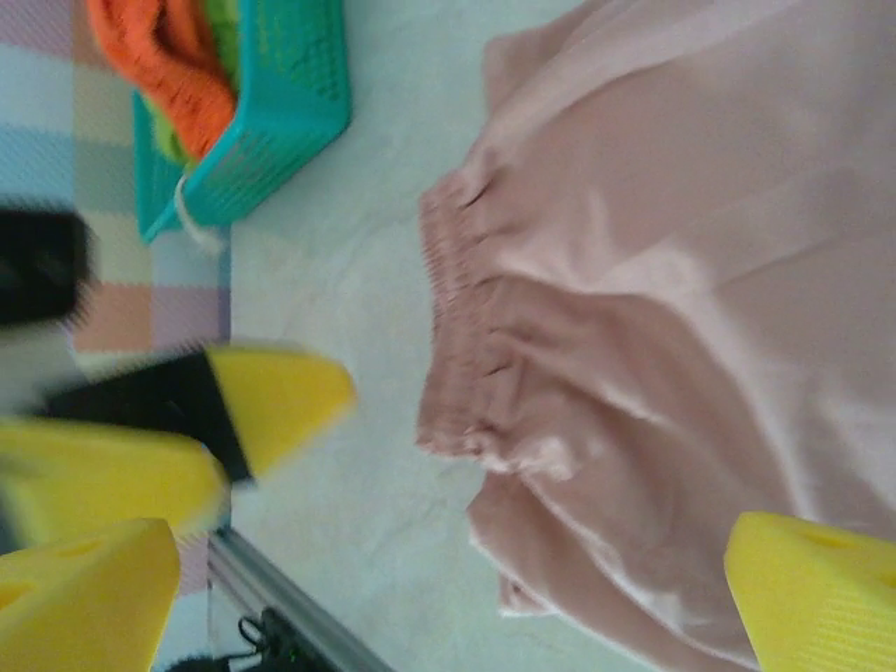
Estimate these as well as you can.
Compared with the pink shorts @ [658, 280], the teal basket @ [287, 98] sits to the left in the photo.
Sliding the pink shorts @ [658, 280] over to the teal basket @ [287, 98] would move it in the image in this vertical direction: up.
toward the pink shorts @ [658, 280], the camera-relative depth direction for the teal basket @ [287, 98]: closer
